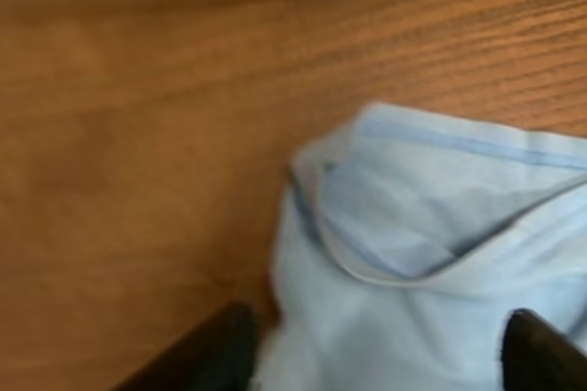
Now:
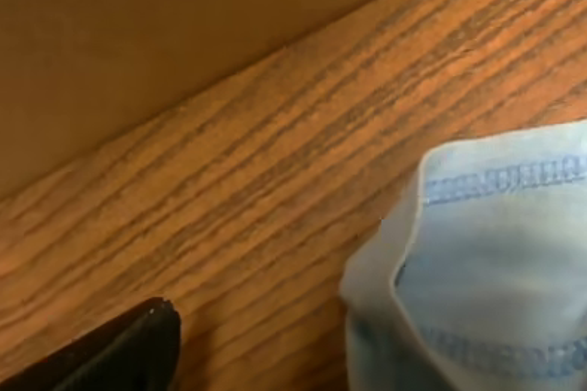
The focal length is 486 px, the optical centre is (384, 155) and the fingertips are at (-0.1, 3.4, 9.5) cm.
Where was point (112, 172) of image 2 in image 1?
[176, 29]
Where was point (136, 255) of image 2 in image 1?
[179, 84]
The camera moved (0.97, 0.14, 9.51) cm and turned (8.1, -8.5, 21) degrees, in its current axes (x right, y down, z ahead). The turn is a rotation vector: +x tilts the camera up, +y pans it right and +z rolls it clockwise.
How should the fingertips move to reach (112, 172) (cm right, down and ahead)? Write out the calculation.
Same point in image 1: (176, 29)
Lens distortion: small
Without the rotation = (176, 29) rotated by (-8.1, 8.5, -21) degrees = (241, 168)
Disparity in x = 241 - 112 = 129 px
Pixels from centre = 241 - 384 = -143 px
Depth = (focal length * move right - pixels from centre * move ahead) / disparity = (486 * 0.97 - (-143) * 9.51) / 129 = (471.42 - (-1359.93)) / 129 = 1831.35 / 129 = 14.2 cm
Right of the camera = (x - centre x) * depth / focal length = (112 - 384) * 14.2 / 486 = -7.9 cm
Down from the camera = (y - centre y) * depth / focal length = (172 - 155) * 14.2 / 486 = 0.5 cm
From the fingertips = (right, down, depth) - fingertips = (-7.9, 0.5, 14.2) - (-0.1, 3.4, 9.5) = (-7.8, -2.9, 4.7) cm
Is that point where the fingertips would close? no
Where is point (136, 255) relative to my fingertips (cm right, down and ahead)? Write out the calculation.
Same point in image 1: (179, 84)
Lens distortion: small
Without the rotation = (179, 84) rotated by (-8.1, 8.5, -21) degrees = (259, 215)
Disparity in x = 259 - 136 = 123 px
Pixels from centre = 259 - 384 = -125 px
Depth = (focal length * move right - pixels from centre * move ahead) / disparity = (486 * 0.97 - (-125) * 9.51) / 123 = (471.42 - (-1188.75)) / 123 = 1660.17 / 123 = 13.5 cm
Right of the camera = (x - centre x) * depth / focal length = (136 - 384) * 13.5 / 486 = -6.9 cm
Down from the camera = (y - centre y) * depth / focal length = (255 - 155) * 13.5 / 486 = 2.8 cm
From the fingertips = (right, down, depth) - fingertips = (-6.9, 2.8, 13.5) - (-0.1, 3.4, 9.5) = (-6.8, -0.6, 4.0) cm
Is that point where the fingertips would close? no
